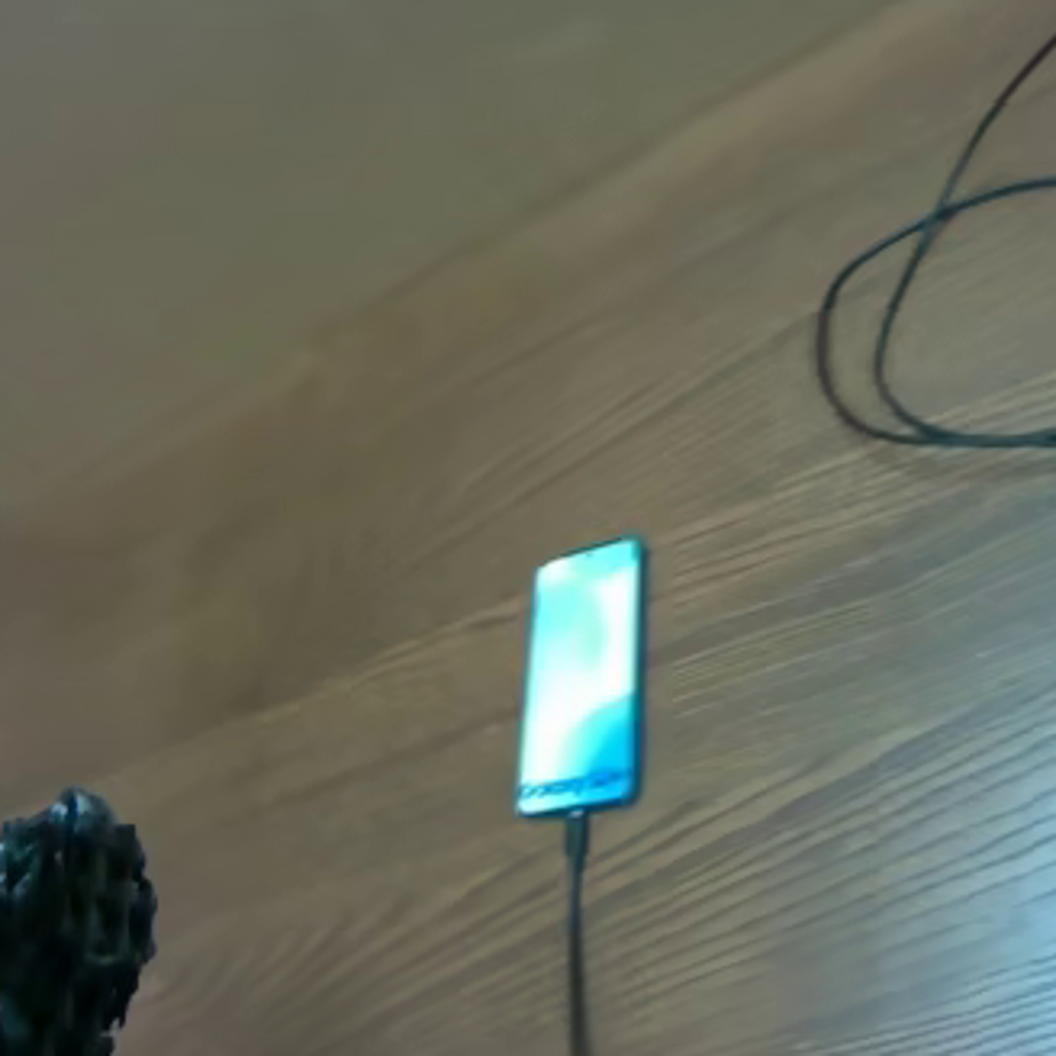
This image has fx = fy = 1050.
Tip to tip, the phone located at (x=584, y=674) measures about 15.6 cm.
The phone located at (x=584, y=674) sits 59.5 cm from the camera.
